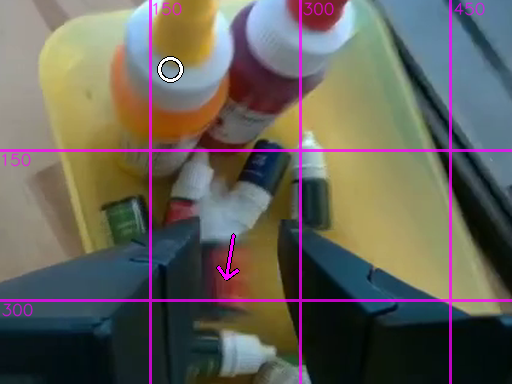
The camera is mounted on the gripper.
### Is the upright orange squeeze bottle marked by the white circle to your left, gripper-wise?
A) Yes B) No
A

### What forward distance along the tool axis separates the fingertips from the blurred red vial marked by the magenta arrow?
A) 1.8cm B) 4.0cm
B

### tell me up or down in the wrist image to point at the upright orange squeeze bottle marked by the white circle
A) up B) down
A

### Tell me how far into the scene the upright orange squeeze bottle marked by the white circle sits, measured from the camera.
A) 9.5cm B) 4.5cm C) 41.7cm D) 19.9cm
A

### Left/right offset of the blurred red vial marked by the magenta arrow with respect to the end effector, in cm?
0.3cm to the left

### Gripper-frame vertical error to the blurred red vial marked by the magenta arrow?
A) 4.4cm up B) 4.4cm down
B

